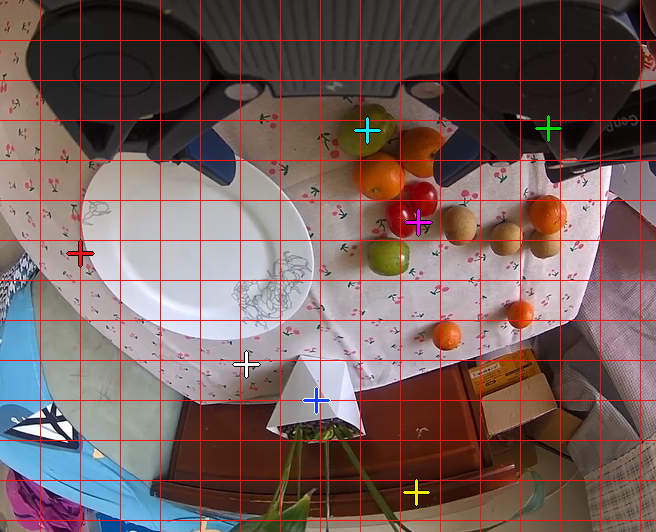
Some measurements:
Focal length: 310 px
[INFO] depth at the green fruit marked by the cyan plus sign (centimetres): 16.7
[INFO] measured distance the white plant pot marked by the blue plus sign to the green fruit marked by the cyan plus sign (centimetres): 25.9
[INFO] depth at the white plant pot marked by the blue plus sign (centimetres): 30.7
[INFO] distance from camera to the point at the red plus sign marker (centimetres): 24.5
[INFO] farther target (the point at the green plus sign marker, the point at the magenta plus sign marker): point at the magenta plus sign marker
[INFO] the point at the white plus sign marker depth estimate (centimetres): 37.3
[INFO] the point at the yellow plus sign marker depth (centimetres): 26.4
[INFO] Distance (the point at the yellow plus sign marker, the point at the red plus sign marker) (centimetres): 42.7
